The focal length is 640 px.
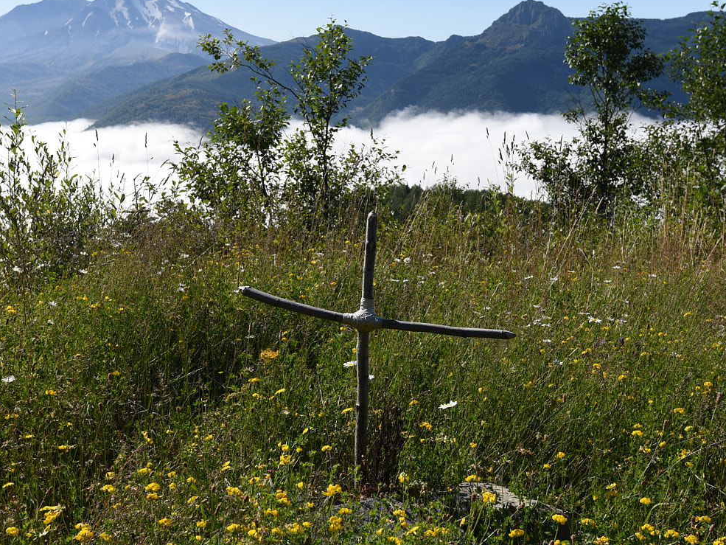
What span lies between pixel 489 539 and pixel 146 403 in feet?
6.43

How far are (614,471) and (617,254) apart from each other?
4334 mm

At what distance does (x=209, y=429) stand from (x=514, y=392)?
59.6 inches

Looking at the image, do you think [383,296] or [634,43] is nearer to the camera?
[383,296]

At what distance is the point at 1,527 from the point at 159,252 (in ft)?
9.86

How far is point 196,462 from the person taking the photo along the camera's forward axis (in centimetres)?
272

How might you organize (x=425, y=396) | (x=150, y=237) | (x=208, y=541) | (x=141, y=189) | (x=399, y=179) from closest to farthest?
1. (x=208, y=541)
2. (x=425, y=396)
3. (x=150, y=237)
4. (x=141, y=189)
5. (x=399, y=179)

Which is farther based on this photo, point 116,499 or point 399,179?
point 399,179

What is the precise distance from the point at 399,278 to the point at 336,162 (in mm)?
6205

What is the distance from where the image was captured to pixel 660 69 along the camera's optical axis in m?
19.2

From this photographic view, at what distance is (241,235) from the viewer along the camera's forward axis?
6107 millimetres

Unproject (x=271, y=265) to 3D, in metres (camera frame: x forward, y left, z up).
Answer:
(5.15, 0.73, 0.06)

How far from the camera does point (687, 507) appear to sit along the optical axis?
8.65 feet

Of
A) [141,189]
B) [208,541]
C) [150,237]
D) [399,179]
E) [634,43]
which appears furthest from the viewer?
[634,43]

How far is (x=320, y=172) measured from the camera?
35.1 ft

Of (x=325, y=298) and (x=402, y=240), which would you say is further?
(x=402, y=240)

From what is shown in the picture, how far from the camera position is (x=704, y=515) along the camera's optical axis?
2581mm

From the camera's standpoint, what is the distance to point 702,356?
155 inches

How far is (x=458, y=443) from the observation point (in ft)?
9.32

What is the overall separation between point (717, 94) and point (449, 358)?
16.6 m

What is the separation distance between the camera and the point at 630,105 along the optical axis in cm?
1932

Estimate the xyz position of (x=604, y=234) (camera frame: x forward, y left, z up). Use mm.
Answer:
(7242, -2727, 428)

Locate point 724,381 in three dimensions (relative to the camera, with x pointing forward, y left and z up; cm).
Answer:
(364, -203, -61)
